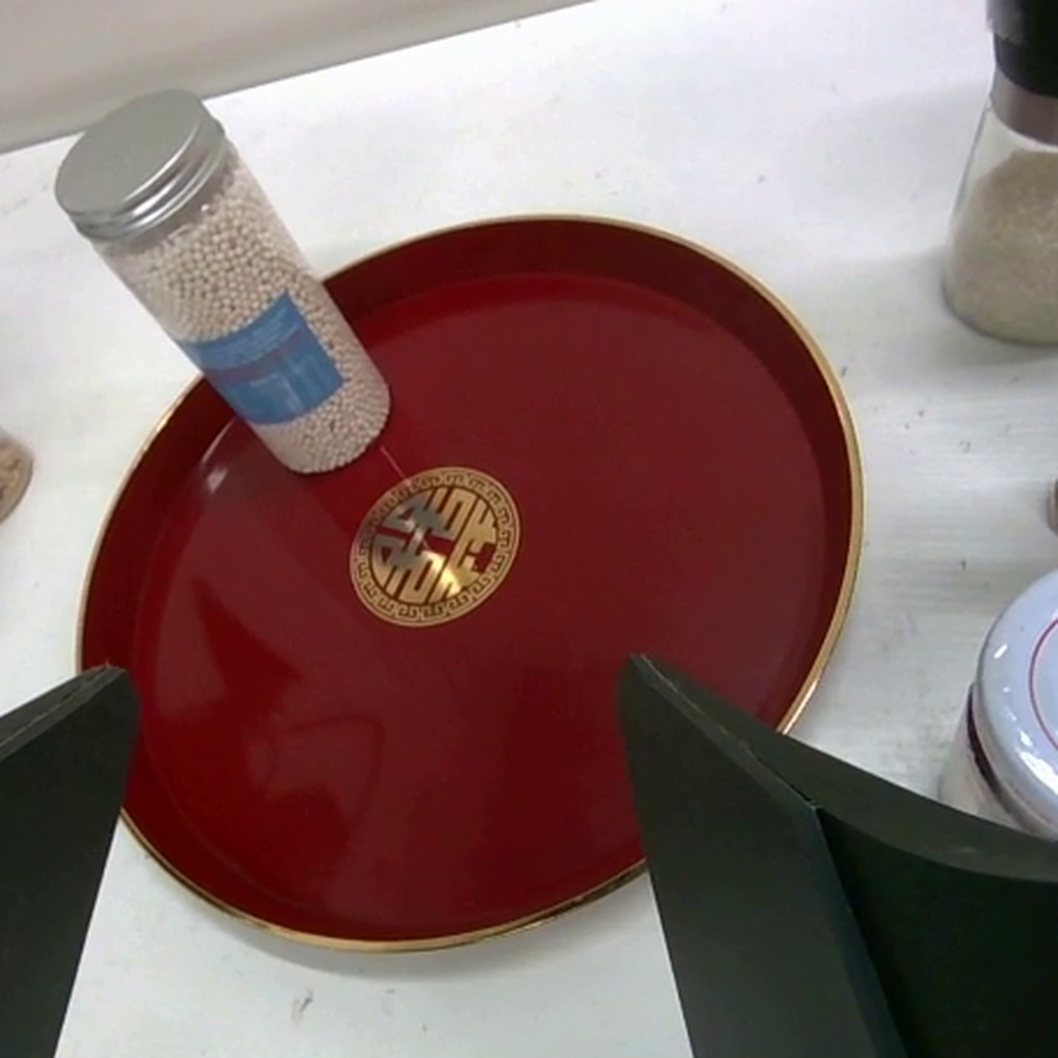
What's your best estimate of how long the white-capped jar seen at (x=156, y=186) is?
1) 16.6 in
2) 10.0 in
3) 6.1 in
3) 6.1 in
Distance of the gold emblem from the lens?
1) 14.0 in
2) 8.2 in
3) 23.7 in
1) 14.0 in
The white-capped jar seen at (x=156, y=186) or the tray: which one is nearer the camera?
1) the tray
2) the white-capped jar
2) the white-capped jar
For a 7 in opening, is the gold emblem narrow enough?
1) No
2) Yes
2) Yes
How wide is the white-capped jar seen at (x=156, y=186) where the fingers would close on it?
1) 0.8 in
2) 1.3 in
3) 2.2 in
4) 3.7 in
3) 2.2 in
